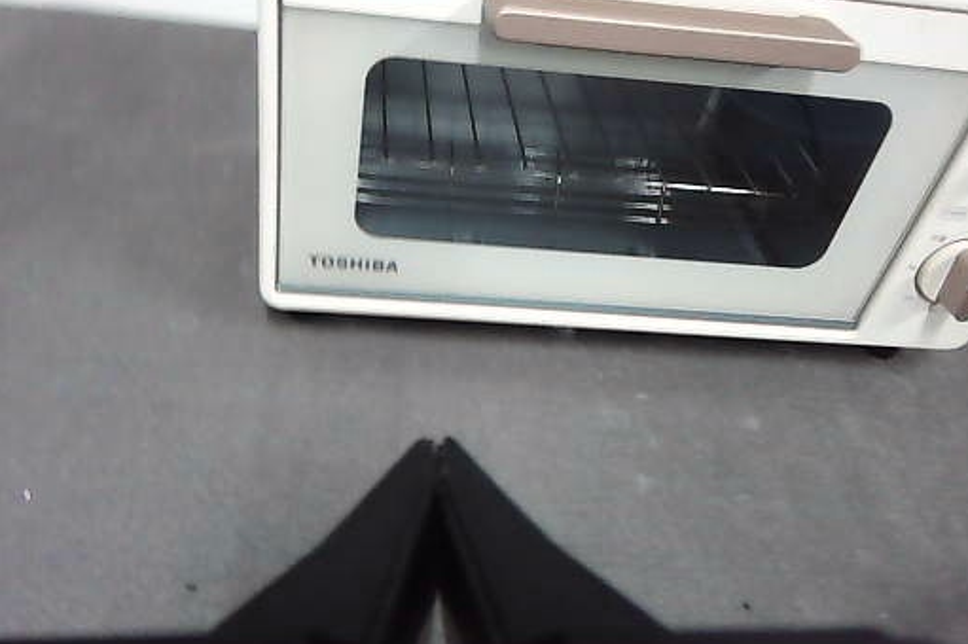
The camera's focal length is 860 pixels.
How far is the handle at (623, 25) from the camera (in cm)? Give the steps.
True span ~ 13.5 cm
Opposite edges: (484, 11), (859, 49)
Apparent span = sqrt((859 - 484)**2 + (49 - 11)**2) = 377 px
Distance from the camera = focal length * true span / apparent span = 860 * 13.5 / 377 = 30.8 cm
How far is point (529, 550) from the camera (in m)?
0.094
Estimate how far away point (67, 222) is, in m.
0.476
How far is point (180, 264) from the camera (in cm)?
46.3
